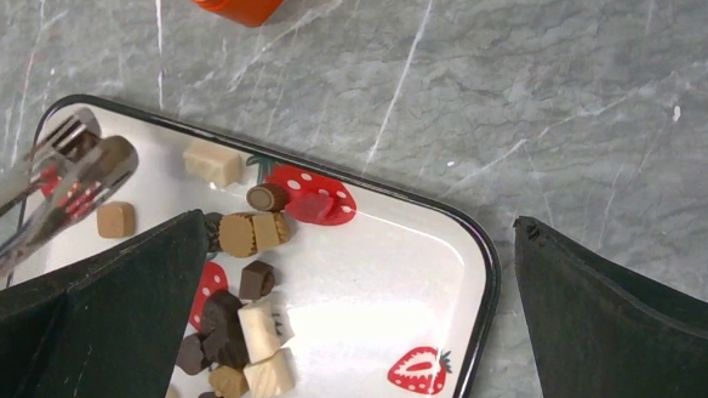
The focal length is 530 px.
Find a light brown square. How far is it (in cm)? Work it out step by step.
Position in the image: (114, 220)
Edge pixels: (96, 220), (136, 220)
Size in the image = 136 - 96 = 40 px
True size ≈ 2.9 cm
Depth = focal length × true size / size in the image = 530 × 2.9 / 40 = 38.4 cm
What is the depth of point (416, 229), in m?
0.329
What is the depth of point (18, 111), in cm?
42.1
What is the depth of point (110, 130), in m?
0.390
